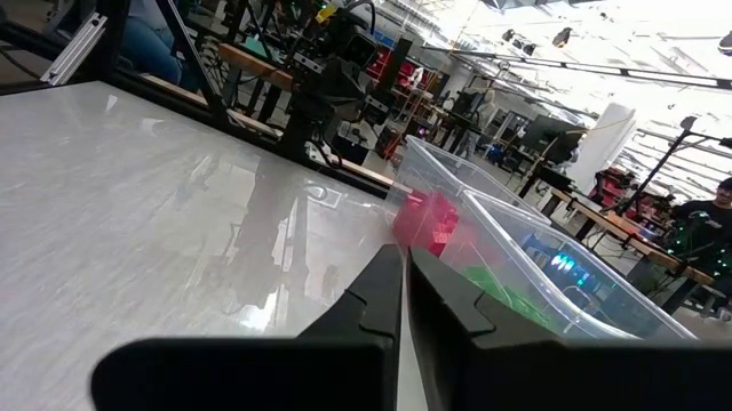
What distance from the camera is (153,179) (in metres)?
0.452

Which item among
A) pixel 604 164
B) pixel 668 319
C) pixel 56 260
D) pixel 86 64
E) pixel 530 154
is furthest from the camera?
pixel 604 164

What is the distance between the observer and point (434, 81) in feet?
17.183

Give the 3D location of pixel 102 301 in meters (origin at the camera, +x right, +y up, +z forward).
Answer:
(-0.193, -0.070, 0.271)

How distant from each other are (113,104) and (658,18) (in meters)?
5.868

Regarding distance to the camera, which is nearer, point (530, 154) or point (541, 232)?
point (541, 232)

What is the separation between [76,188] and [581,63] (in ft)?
19.880

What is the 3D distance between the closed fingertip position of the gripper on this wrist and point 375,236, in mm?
493

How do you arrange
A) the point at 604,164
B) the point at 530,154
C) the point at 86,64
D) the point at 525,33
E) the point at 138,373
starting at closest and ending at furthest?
the point at 138,373 → the point at 86,64 → the point at 530,154 → the point at 604,164 → the point at 525,33

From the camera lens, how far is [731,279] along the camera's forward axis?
3.022 metres

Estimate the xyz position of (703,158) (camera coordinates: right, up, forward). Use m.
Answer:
(3.279, 0.476, 3.551)

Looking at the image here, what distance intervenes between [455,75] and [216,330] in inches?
228.89

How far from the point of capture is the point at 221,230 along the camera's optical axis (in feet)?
1.385

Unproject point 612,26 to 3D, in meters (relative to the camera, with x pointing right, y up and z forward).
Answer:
(3.247, 2.364, 4.808)

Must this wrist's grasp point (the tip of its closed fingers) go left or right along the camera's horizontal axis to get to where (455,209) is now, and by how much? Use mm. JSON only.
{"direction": "right", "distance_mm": 114}

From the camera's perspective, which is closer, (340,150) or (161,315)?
(161,315)

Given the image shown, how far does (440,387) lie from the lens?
0.077 m

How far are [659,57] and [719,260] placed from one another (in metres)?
2.856

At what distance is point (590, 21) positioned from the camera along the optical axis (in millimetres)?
4939

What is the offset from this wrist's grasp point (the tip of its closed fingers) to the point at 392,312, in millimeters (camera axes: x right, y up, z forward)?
(-5, -1, -41)

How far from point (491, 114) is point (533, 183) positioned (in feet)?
4.955

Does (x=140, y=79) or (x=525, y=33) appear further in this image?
(x=525, y=33)

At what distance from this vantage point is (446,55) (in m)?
5.468

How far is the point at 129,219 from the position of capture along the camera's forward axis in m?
0.365

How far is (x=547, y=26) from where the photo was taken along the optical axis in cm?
526.4

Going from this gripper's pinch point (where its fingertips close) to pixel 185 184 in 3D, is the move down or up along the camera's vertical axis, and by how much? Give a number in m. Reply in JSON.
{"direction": "up", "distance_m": 0.048}

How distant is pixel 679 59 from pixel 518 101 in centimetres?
182.9
